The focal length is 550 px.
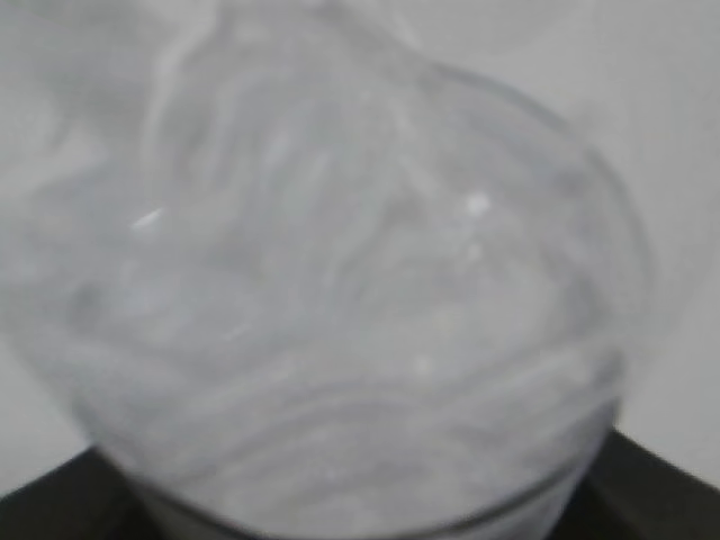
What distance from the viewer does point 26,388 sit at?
267mm

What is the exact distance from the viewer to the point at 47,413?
0.885 feet

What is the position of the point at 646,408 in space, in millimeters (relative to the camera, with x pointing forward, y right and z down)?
(311, 158, 89)

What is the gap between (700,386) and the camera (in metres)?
0.310

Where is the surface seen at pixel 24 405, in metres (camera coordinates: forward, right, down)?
(0.262, -0.160, 0.073)

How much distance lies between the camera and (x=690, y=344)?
31.0 centimetres

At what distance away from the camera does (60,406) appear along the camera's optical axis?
277 mm

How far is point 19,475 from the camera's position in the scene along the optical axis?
24.5 cm

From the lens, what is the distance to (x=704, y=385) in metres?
0.310

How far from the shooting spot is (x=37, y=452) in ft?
0.840

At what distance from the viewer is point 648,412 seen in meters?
0.311
